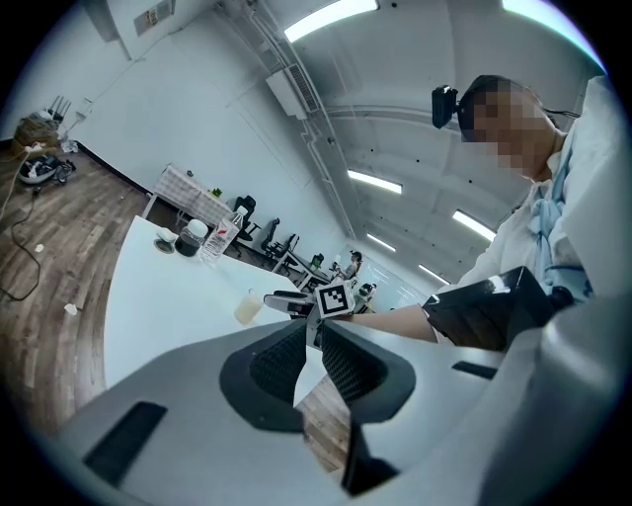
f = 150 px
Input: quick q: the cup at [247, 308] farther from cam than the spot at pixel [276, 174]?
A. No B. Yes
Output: A
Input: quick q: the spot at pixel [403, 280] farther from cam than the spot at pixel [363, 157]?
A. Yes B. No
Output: A
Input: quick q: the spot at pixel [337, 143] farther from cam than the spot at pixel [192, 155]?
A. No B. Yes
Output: B
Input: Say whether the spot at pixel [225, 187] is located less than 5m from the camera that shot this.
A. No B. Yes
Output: B
